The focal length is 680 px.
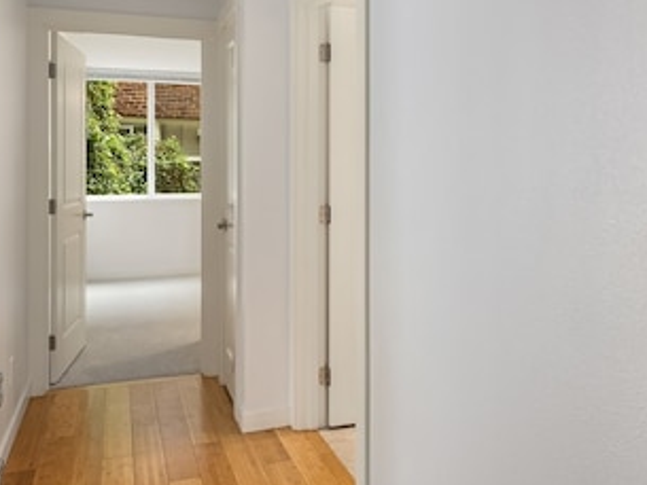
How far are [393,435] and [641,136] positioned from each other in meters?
1.42

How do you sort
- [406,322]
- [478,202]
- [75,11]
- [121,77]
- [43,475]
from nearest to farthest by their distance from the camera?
[478,202] < [406,322] < [43,475] < [75,11] < [121,77]

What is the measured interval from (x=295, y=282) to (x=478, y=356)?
177cm

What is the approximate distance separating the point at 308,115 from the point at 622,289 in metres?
2.25

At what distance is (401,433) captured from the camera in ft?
7.03

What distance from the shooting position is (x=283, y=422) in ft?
11.4

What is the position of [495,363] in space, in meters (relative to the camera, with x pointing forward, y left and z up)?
(1.56, -0.39, -0.27)

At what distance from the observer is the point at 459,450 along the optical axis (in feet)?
5.78

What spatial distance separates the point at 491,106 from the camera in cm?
151

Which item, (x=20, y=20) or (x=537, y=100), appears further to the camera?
(x=20, y=20)

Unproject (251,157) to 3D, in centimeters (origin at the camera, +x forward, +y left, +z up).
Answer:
(332, 34, 42)

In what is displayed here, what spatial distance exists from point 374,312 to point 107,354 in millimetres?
3033

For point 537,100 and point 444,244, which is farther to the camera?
point 444,244

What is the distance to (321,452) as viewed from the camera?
3.19 metres

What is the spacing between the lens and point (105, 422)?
360 centimetres

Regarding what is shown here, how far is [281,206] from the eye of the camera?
11.1 ft

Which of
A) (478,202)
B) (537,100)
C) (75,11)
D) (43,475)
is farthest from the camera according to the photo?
(75,11)

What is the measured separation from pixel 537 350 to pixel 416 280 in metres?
0.61

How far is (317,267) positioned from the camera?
3290 millimetres

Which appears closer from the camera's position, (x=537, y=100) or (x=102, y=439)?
(x=537, y=100)

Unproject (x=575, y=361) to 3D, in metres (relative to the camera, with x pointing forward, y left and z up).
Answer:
(1.27, -0.47, -0.22)

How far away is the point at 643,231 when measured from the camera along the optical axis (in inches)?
42.2

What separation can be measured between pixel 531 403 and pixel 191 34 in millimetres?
3270
